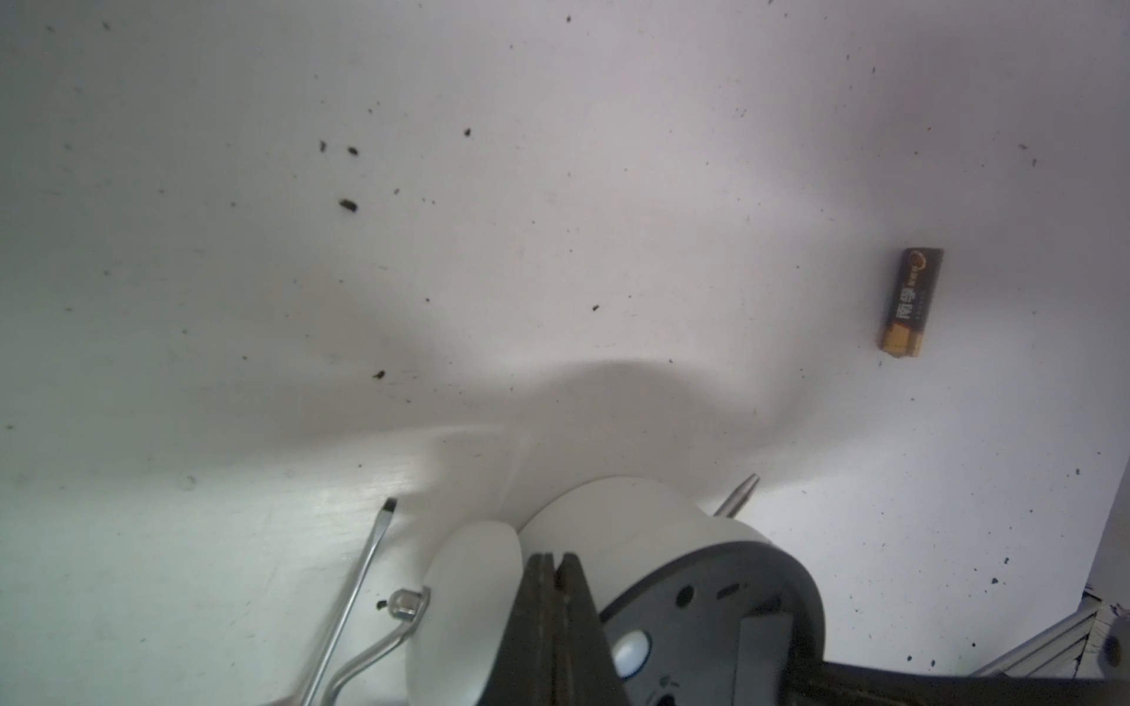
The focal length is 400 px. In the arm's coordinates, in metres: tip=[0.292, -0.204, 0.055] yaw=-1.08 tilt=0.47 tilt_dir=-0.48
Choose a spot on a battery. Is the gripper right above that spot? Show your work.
Battery: pixel (911, 302)
Where the gripper would land: (506, 476)
Gap right in the image ≈ 0.197 m
Gap up in the image ≈ 0.049 m
Image right, in the arm's axes = (cos(yaw), sin(yaw)) = (cos(-1.08), sin(-1.08)) = (0.471, -0.882)
Image up, in the arm's axes = (-sin(yaw), cos(yaw)) = (0.882, 0.471)
Move = gap right × image right + gap up × image up = 0.197 × (0.471, -0.882) + 0.049 × (0.882, 0.471) = (0.136, -0.151) m
Goal = tip + move = (0.292, -0.204) + (0.136, -0.151) = (0.428, -0.355) m
Distance to move = √(0.136² + (-0.151)²) = 0.203 m
Lined up (within 0.02 m)? 0.203 ≥ 0.02, so no
